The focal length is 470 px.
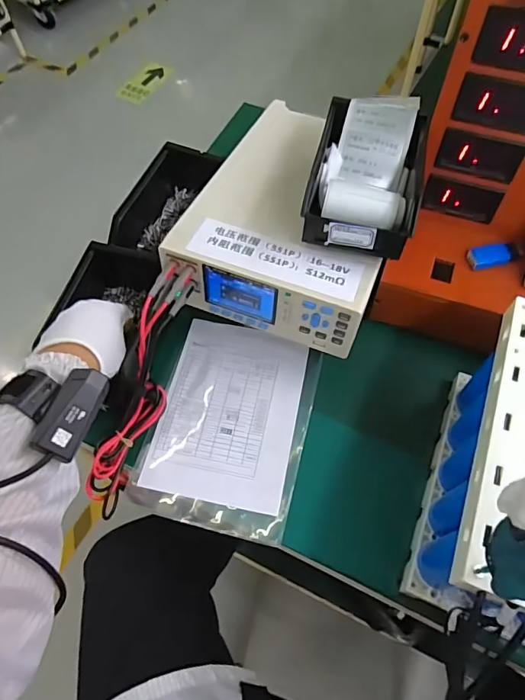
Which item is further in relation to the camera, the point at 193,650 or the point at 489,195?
the point at 193,650

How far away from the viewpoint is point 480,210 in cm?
50.6

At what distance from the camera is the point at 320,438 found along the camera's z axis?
0.506 meters

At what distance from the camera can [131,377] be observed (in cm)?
47.9

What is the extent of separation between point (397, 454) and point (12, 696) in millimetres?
383

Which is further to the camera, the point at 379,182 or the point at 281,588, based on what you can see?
the point at 281,588

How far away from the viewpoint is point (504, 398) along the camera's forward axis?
34.9 cm

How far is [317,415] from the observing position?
0.515 m

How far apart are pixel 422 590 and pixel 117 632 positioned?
36.4cm

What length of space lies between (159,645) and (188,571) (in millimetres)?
88

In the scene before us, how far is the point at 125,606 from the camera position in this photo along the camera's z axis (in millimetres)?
573

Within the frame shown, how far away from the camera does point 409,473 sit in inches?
19.38

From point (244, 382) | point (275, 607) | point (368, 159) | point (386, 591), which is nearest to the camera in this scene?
point (386, 591)

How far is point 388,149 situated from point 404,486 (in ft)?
1.153

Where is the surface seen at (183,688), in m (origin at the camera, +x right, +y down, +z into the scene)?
(-0.081, 0.345, 0.476)

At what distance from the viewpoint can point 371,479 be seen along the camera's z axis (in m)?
0.493

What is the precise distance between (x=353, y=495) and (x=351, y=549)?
0.053m

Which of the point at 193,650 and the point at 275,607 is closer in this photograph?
the point at 193,650

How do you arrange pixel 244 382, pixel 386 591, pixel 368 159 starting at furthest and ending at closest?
pixel 244 382 > pixel 368 159 > pixel 386 591

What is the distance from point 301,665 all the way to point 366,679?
143mm

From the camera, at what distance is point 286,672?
103.7 cm

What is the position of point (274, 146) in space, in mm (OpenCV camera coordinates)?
(14, -245, 561)

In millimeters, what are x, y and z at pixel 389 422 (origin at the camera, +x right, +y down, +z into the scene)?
(141, 81, 518)
